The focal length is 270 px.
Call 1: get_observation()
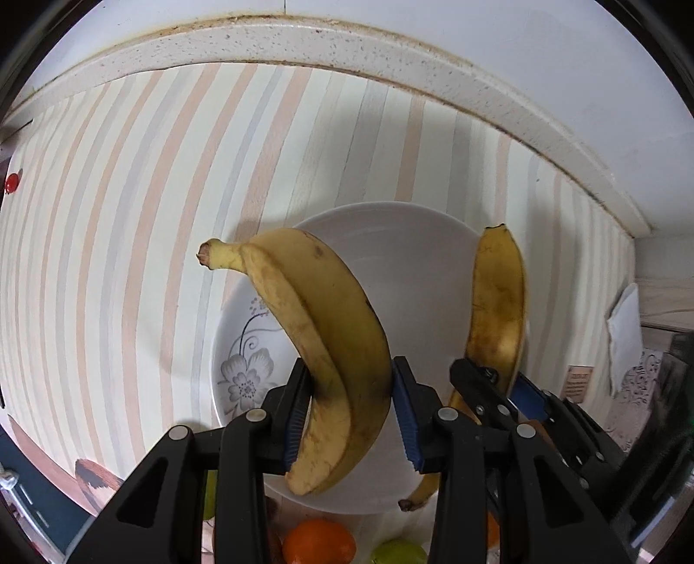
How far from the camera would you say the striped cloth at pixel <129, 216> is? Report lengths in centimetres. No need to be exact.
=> 14 cm
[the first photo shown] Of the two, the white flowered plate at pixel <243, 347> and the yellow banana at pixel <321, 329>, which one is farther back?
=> the white flowered plate
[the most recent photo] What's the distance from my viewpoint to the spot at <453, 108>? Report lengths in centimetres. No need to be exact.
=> 17 cm
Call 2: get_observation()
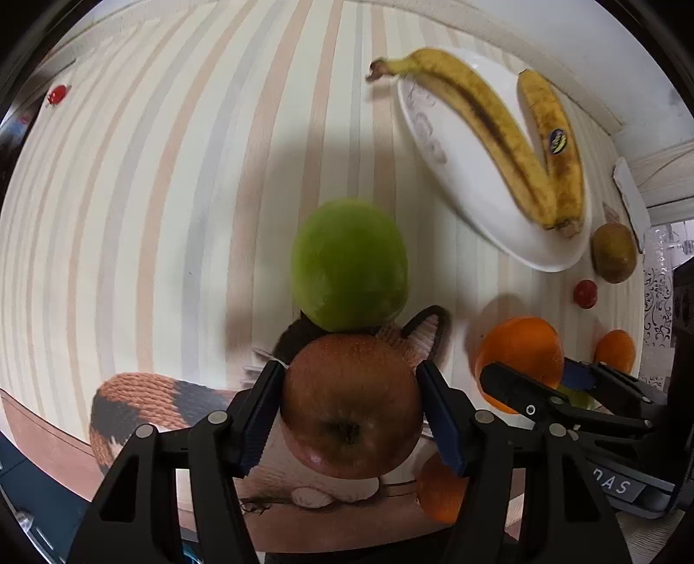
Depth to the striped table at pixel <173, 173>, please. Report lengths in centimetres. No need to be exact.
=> 13 cm
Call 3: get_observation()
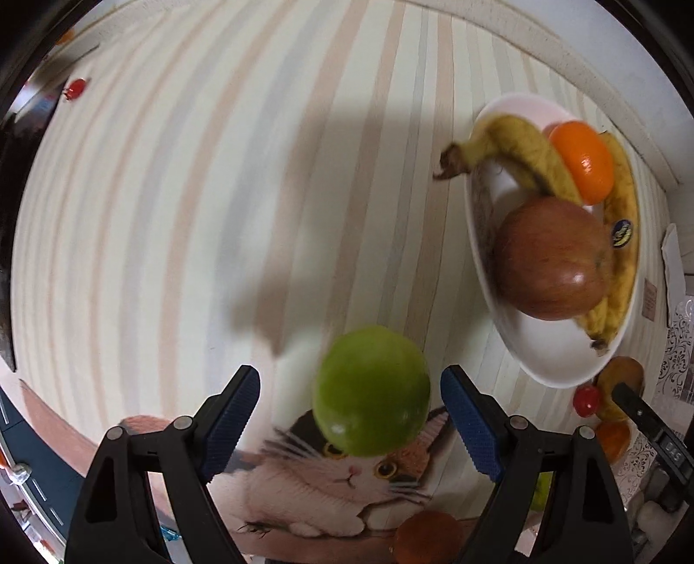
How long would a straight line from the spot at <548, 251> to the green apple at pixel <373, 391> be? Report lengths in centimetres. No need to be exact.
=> 9 cm
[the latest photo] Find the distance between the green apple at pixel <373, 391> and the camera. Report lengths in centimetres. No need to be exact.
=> 9 cm
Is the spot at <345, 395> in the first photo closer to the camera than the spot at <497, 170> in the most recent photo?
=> yes
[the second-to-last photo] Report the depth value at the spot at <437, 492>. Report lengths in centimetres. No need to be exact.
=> 11 cm
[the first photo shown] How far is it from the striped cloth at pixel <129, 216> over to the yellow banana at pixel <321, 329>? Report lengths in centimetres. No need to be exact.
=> 17 cm
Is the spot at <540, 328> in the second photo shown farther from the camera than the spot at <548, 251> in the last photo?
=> yes
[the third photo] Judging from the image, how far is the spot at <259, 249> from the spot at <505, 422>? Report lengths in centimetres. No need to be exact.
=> 13 cm
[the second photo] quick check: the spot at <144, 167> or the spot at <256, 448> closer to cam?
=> the spot at <256, 448>
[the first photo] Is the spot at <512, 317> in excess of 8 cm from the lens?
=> yes
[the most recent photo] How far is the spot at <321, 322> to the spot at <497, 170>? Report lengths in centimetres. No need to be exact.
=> 14 cm
